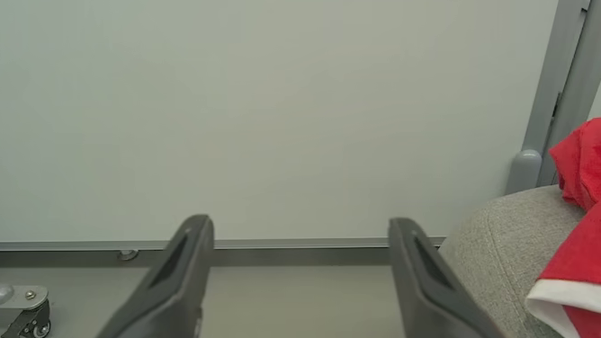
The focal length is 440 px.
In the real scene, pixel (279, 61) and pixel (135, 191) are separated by 31.6 cm, point to point.
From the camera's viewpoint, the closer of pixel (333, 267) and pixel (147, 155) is pixel (147, 155).
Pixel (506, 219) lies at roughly 36.0 cm from the camera.
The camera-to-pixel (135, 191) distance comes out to 69.6 cm.
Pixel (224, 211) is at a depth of 71.2 cm.
